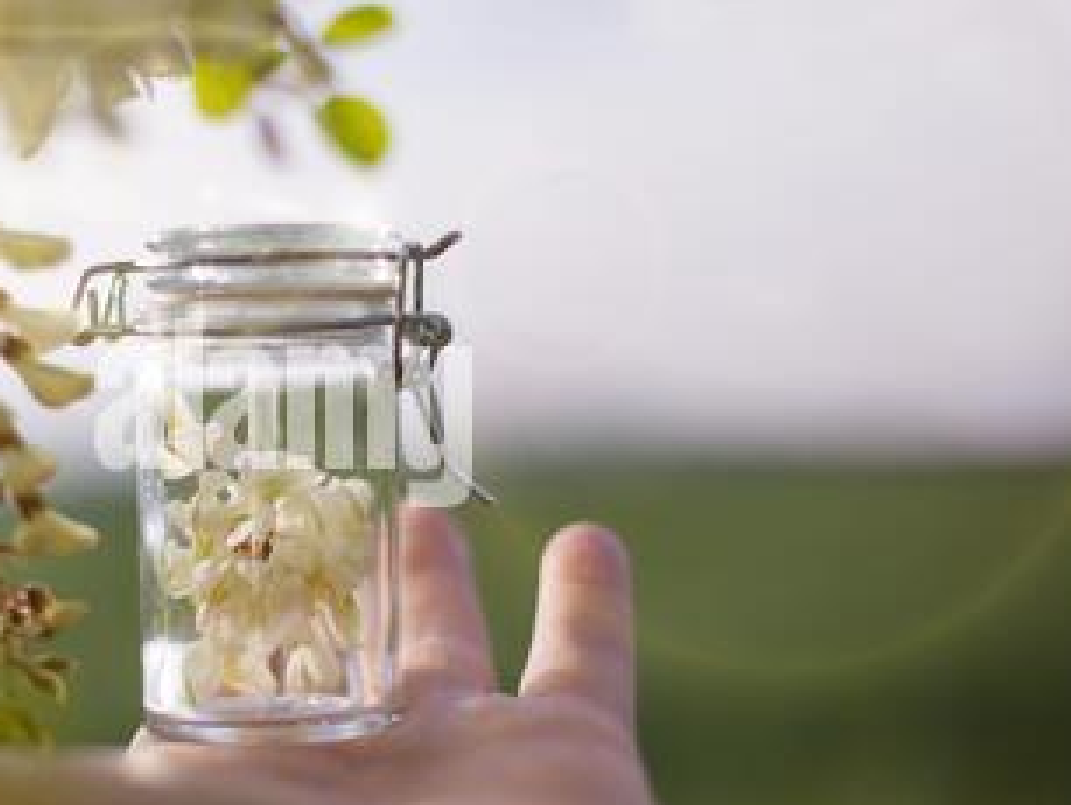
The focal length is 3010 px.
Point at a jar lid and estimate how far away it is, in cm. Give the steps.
Pixel: (278, 264)
Edges: (155, 260), (397, 264)
Apparent span = √((397 - 155)² + (264 - 260)²) = 242 px
Actual span ≈ 4.9 cm
Distance = focal length × actual span / apparent span = 3010 × 4.9 / 242 = 60.9 cm
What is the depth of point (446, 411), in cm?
65.4
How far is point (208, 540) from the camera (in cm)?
61.0
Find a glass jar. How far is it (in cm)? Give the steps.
Pixel: (271, 470)
Edges: (267, 740), (274, 225)
Apparent span = √((274 - 267)² + (740 - 225)²) = 515 px
Actual span ≈ 10.6 cm
Distance = focal length × actual span / apparent span = 3010 × 10.6 / 515 = 62.0 cm
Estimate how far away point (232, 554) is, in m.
0.60
